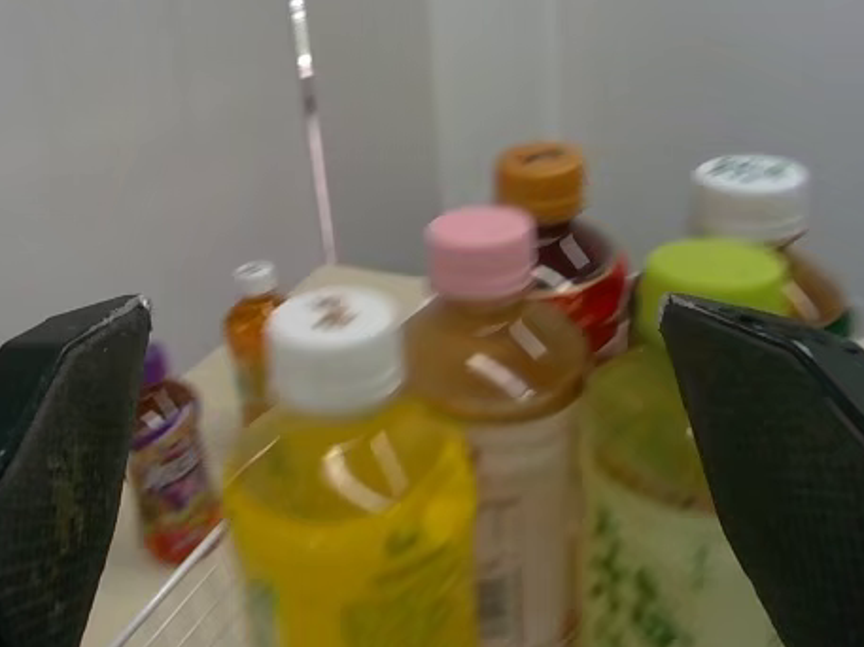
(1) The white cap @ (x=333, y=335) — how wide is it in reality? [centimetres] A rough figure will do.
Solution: 3 cm
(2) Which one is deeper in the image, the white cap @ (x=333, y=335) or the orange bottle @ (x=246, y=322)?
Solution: the orange bottle
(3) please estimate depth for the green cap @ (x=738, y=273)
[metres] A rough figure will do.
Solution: 0.19 m
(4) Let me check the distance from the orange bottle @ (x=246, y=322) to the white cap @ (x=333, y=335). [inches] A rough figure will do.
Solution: 16 in
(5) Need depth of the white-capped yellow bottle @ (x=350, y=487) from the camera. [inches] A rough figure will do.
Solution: 7 in
